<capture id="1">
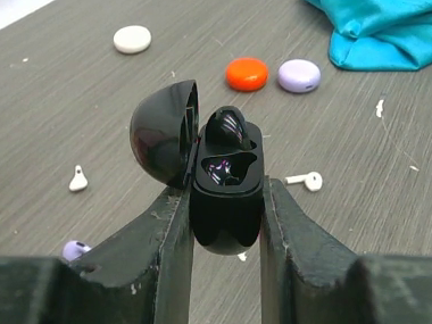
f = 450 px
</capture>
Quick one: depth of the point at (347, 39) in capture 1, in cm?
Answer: 55.5 cm
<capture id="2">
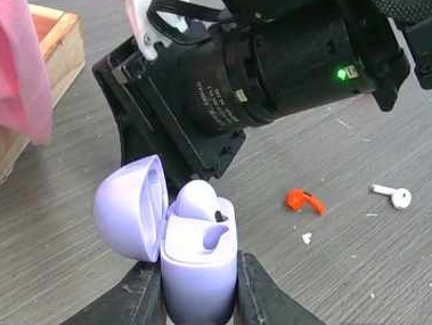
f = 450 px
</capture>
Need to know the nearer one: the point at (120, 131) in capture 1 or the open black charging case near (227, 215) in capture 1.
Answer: The open black charging case near (227, 215) in capture 1
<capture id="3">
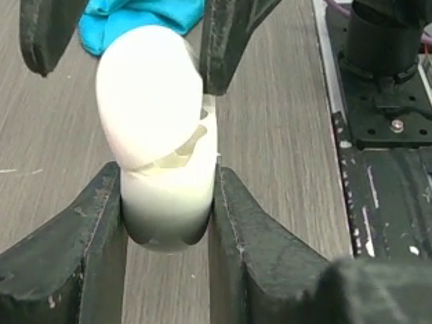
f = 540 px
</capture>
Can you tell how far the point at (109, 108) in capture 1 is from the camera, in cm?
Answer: 50.6 cm
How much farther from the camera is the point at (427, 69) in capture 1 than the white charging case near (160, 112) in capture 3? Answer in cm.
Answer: 40.8 cm
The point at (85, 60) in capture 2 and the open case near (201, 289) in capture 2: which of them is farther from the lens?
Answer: The point at (85, 60) in capture 2
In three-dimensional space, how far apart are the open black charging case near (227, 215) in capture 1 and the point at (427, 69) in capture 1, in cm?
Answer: 48.9 cm
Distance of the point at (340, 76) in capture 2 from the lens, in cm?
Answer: 21.4 cm
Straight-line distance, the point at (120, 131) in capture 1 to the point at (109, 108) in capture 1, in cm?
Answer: 4.4 cm
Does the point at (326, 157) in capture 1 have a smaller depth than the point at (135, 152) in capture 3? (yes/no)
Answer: No
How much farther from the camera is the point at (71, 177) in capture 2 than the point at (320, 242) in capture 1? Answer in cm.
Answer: 26.5 cm
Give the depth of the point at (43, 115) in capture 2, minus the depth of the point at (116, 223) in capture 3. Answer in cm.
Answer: 15.6 cm
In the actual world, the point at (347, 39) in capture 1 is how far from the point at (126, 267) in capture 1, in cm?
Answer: 54.2 cm
